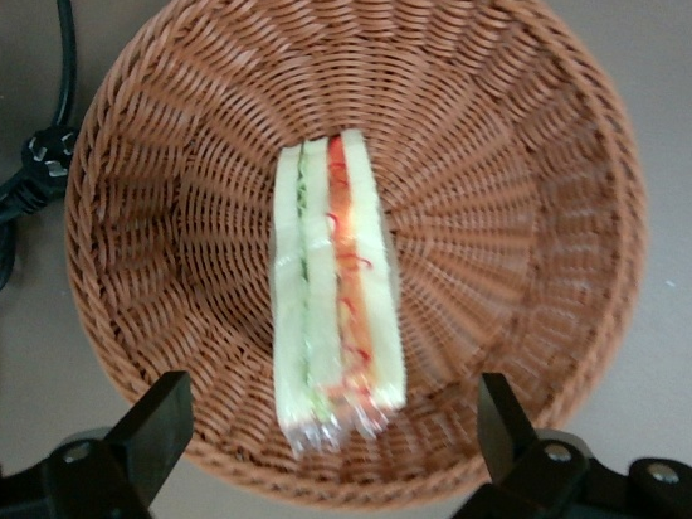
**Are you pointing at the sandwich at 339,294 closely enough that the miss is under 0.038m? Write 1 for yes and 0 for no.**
1

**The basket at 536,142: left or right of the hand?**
Right

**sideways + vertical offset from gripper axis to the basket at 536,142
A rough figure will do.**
Right by 11cm, up by 8cm

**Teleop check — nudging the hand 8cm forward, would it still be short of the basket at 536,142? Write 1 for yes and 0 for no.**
1

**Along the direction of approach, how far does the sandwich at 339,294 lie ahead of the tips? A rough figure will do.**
4cm

